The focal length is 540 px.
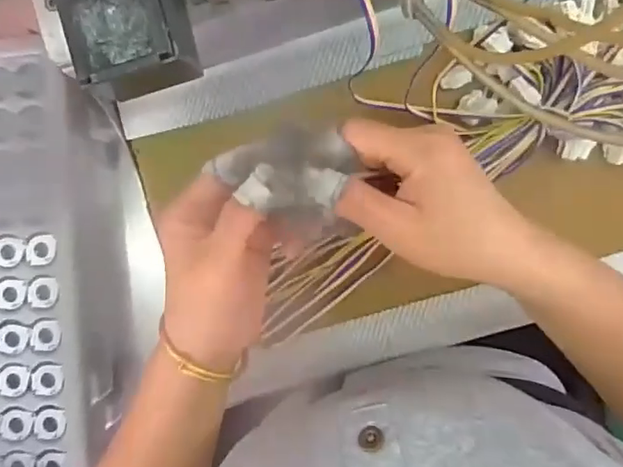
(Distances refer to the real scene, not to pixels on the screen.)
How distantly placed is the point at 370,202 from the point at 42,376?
347mm

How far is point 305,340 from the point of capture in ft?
1.44

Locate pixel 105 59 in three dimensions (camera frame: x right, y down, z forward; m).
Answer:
(-0.120, -0.101, 0.291)

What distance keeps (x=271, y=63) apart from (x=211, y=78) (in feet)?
0.16

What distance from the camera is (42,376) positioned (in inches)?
17.64

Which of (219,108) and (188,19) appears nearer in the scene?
(188,19)

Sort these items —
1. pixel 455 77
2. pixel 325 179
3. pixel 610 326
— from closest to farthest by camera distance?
pixel 325 179, pixel 610 326, pixel 455 77

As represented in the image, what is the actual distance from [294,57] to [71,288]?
26.2 cm

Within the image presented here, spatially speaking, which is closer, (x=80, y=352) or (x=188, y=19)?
(x=188, y=19)

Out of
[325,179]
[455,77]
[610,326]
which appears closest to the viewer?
[325,179]

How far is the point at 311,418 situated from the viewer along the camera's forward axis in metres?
0.29

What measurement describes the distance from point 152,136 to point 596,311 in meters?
0.32

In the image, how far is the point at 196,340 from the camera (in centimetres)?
28.4

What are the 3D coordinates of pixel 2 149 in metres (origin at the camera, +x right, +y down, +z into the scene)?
(-0.263, -0.072, 0.429)

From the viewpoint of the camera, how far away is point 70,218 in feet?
1.42

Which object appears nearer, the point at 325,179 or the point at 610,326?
the point at 325,179

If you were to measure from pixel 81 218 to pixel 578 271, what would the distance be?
360 millimetres

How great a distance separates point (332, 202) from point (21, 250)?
313 millimetres

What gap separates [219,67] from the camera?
0.41 metres

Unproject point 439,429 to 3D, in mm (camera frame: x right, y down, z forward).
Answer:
(57, 87, 263)

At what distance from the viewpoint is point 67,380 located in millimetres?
441

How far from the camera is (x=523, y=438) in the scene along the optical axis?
0.833ft

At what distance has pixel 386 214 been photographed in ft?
0.84
